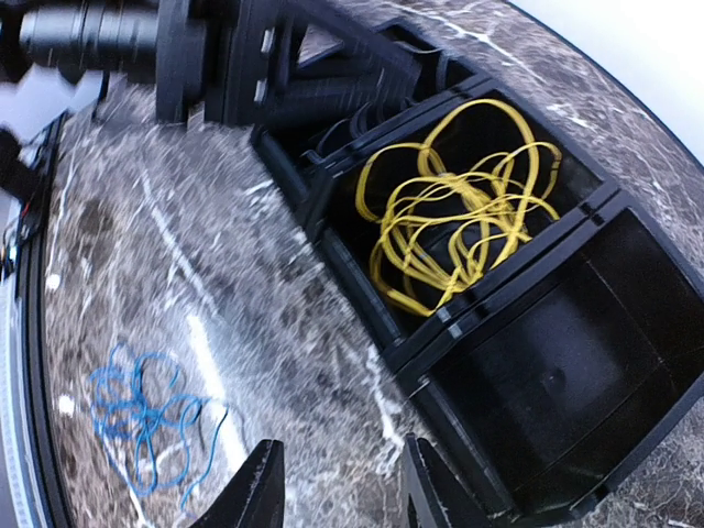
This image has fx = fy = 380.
Q1. Splitting the image down the middle, would the left piece hold more or less of the black three-compartment tray at x=556, y=371 than the right piece?
A1. less

Q2. Is it false that the marble sits right of the photo's centre?
A2. yes

